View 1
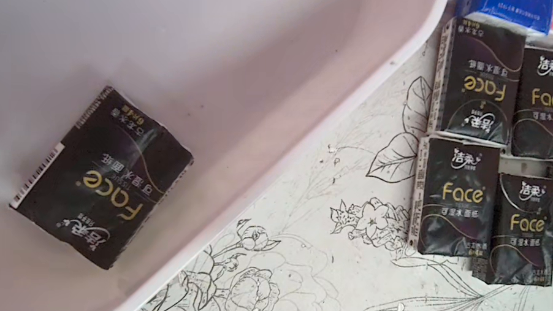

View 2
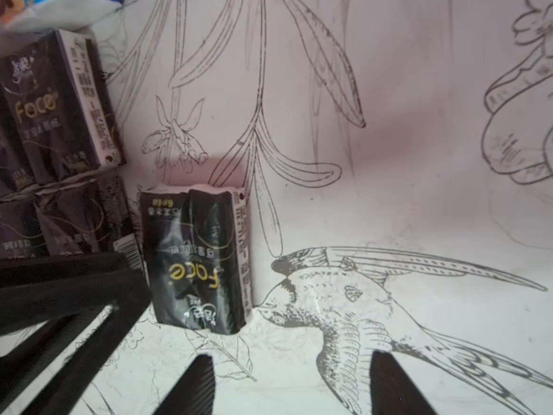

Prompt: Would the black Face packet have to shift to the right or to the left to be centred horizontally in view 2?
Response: right

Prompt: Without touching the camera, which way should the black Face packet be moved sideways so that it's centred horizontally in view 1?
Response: left

